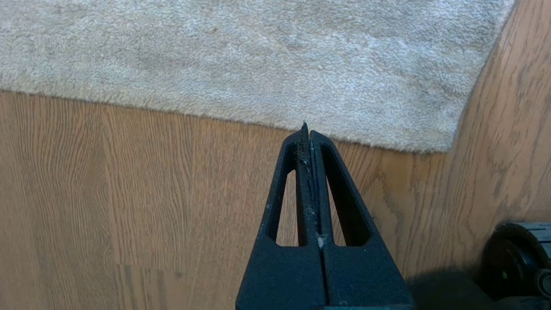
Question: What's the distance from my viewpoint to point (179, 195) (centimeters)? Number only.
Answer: 51.7

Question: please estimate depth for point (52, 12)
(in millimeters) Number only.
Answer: 415

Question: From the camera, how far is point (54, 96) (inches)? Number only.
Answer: 18.2

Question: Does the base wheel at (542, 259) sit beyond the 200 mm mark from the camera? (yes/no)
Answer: Yes

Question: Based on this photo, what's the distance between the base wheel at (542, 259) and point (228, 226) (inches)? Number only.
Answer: 16.9

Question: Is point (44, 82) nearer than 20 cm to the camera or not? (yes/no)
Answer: No

